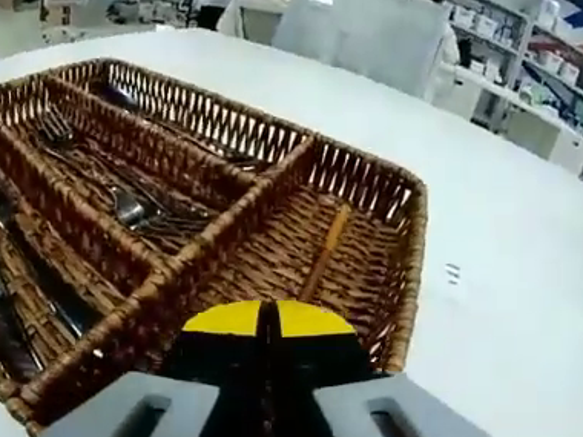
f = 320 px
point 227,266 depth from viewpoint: 18.5 cm
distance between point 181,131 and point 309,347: 25.0 cm
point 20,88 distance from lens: 20.2 cm
